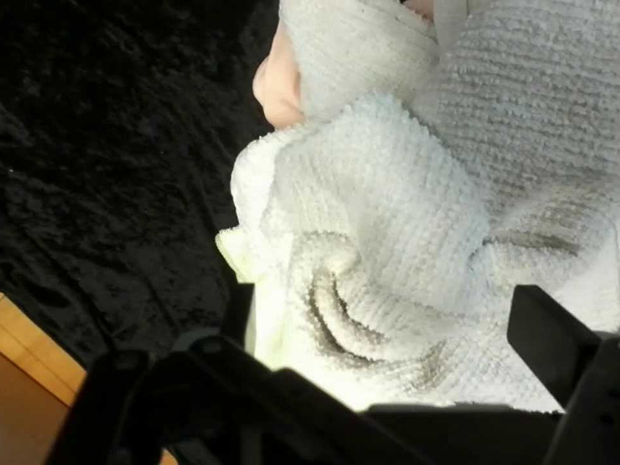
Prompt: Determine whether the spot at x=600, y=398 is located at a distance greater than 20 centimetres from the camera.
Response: nope

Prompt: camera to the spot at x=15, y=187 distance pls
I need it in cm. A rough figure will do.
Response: 42 centimetres

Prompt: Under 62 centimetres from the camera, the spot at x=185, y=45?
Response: yep

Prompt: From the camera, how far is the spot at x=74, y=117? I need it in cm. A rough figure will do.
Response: 37 centimetres

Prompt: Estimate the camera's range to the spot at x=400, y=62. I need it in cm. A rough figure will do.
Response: 25 centimetres

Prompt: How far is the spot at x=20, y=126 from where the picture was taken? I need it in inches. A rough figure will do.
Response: 15 inches

